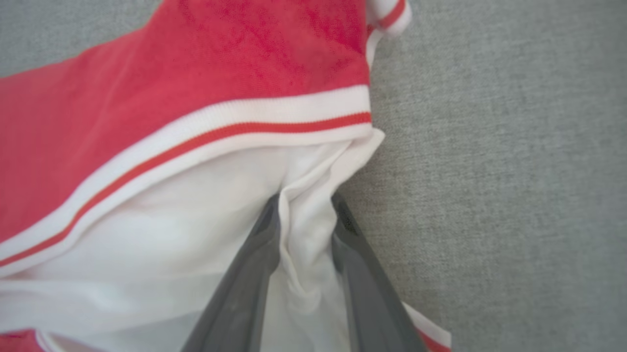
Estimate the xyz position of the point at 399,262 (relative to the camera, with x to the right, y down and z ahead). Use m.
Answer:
(0.033, 0.026, 0.091)

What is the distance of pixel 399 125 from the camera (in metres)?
0.093

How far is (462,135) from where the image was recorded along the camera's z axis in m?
0.089

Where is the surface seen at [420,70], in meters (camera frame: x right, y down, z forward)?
(0.042, -0.048, 0.093)

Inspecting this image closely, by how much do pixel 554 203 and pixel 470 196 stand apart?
29 mm

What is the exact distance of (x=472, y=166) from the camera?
8.8 centimetres

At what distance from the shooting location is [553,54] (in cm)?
8.6

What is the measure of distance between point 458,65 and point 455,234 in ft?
0.212

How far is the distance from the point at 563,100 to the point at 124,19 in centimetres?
20.1

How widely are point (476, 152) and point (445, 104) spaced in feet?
0.070

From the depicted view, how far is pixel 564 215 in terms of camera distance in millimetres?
82

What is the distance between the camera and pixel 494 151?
8.7cm

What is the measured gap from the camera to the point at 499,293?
0.279 feet

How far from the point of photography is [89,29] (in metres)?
0.123

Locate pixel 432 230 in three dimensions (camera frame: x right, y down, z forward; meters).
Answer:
(0.044, 0.014, 0.090)

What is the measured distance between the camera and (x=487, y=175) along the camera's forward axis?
8.7 cm

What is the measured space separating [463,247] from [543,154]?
0.145ft

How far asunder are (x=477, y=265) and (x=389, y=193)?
0.135 ft
